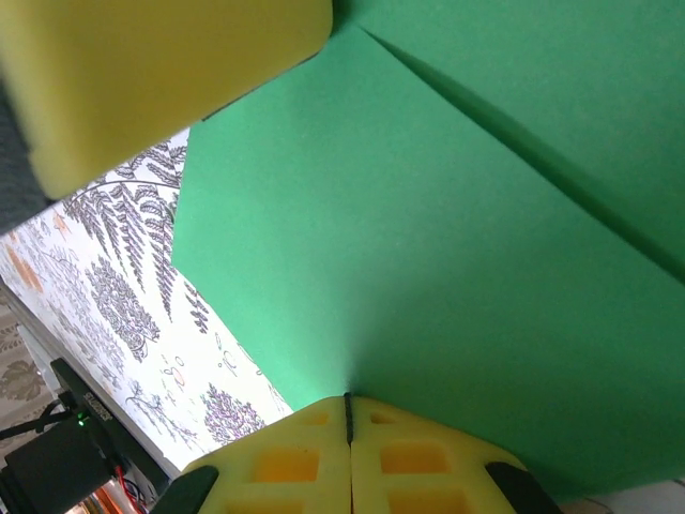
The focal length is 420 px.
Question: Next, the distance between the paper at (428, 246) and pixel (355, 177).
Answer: Straight line: 1.6 cm.

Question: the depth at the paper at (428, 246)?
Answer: Looks like 6.2 cm.

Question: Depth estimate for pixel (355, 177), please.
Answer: Depth: 6.6 cm.

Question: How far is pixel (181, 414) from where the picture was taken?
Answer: Roughly 19.3 cm from the viewpoint.

